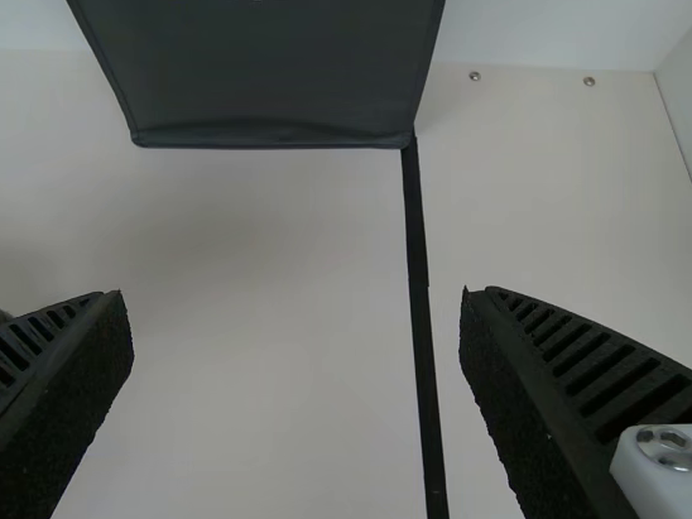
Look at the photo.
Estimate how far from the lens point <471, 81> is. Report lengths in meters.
approximately 0.595 meters
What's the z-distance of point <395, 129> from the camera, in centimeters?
approximately 52.5 centimeters
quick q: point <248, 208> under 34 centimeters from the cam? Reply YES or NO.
NO
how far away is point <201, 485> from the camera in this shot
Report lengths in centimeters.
approximately 38.2 centimeters
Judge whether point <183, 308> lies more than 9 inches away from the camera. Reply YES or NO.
YES
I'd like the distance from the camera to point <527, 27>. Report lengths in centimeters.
approximately 56.4 centimeters
